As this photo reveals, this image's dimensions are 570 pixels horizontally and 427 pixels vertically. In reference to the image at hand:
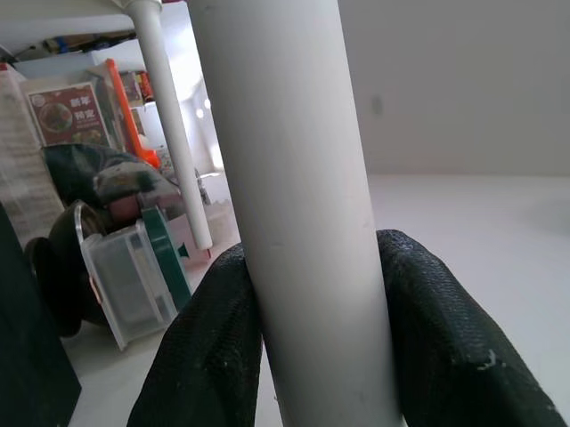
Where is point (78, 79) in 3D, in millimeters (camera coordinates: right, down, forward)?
(-663, -418, 1153)

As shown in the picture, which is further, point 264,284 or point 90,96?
point 90,96

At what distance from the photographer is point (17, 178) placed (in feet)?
3.555

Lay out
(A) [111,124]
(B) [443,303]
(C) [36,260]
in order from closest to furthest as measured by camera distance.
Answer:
(B) [443,303] → (C) [36,260] → (A) [111,124]

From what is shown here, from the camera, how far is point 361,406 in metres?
0.070

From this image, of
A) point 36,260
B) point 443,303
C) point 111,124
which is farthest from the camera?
point 111,124

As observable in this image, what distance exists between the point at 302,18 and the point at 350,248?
0.041 metres

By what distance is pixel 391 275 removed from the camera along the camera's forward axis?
0.073 m

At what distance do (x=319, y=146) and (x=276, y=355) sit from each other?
44 mm

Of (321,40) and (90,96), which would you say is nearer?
(321,40)

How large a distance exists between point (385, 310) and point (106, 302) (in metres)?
0.929

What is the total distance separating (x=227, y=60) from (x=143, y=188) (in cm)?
131.5

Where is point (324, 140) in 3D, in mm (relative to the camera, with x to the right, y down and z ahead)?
(7, -12, 64)

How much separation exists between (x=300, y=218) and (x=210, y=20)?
39mm

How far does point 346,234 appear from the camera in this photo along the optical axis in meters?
0.067

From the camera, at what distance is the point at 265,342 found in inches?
3.05

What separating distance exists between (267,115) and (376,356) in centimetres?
5.0

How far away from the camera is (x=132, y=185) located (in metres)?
1.250

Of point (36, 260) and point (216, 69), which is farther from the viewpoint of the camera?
point (36, 260)

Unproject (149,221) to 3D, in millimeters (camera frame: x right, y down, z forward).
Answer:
(-375, 32, 992)

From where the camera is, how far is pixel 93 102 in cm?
115.2

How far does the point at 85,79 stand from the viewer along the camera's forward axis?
115.9cm

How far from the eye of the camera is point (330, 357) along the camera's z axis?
0.070 m
